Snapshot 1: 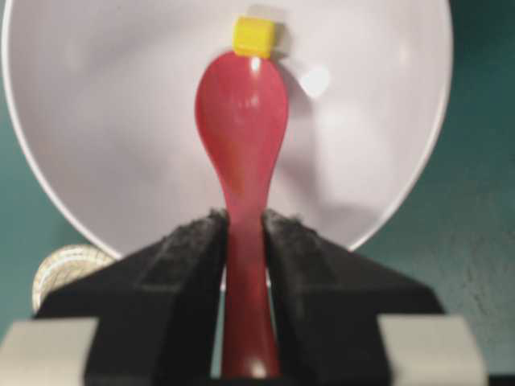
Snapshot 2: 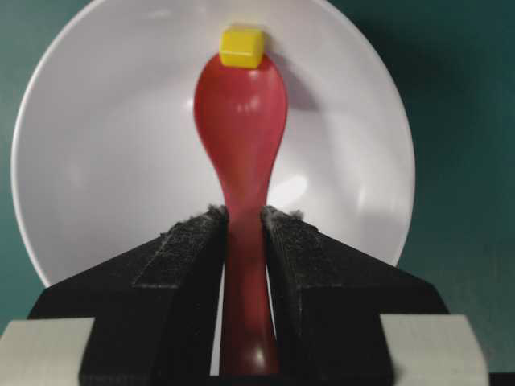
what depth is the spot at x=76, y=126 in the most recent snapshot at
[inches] 8.8
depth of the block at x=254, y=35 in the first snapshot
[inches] 7.8
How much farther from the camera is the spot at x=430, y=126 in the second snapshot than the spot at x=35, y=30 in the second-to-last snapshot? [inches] 2.1
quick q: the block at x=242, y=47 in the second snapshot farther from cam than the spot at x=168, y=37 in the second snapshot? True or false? false
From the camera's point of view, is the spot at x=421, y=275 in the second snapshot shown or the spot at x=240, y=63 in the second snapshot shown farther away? spot at x=421, y=275 in the second snapshot shown
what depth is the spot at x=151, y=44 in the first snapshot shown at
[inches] 8.6
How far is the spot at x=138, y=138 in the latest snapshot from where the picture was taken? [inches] 9.5
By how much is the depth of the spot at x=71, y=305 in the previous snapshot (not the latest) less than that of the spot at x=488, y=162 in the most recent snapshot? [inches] 6.3
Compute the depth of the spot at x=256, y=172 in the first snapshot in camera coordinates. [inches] 6.8
